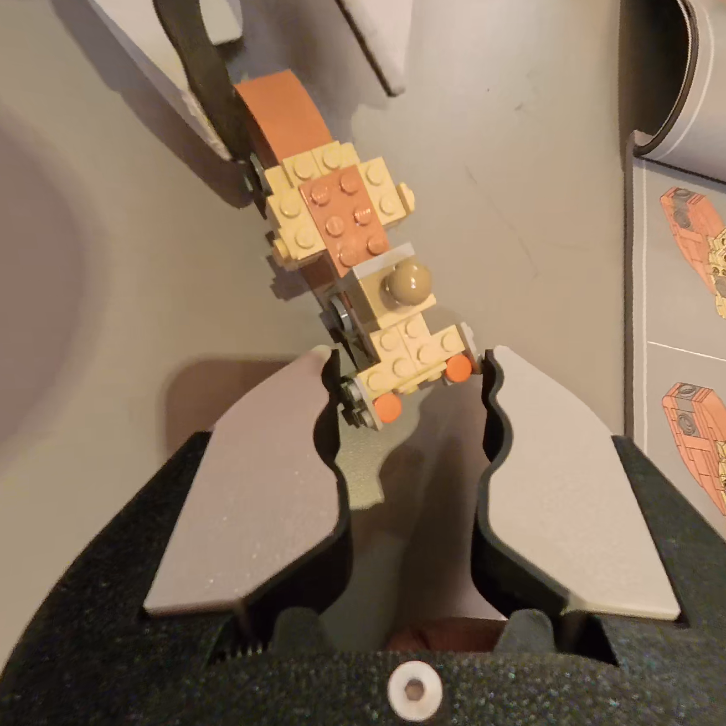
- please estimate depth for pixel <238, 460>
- roughly 3.4 inches
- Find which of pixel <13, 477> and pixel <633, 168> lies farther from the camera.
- pixel <633, 168>
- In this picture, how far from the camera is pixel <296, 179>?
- roughly 4.7 inches
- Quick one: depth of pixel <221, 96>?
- roughly 5.0 inches
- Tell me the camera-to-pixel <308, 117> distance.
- roughly 4.9 inches
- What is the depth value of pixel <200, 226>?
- roughly 6.3 inches
